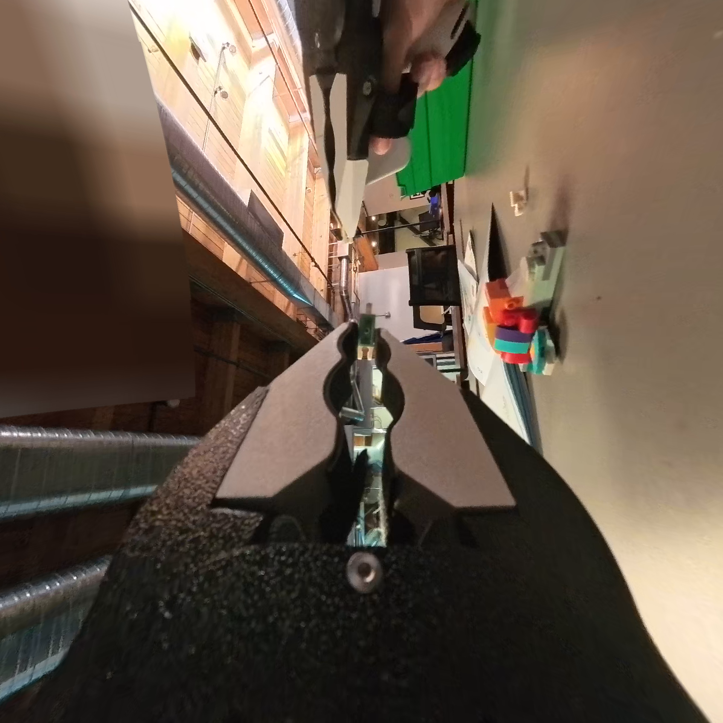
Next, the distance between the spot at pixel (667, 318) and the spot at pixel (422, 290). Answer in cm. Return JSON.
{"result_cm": 216.4}

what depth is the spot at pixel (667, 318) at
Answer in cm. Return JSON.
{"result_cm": 7.6}

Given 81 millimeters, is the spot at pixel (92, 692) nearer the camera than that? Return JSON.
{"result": true}

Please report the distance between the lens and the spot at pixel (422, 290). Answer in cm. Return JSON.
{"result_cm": 215.2}

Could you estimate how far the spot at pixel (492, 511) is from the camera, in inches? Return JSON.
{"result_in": 2.5}

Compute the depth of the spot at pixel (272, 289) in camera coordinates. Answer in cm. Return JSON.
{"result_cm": 460.8}

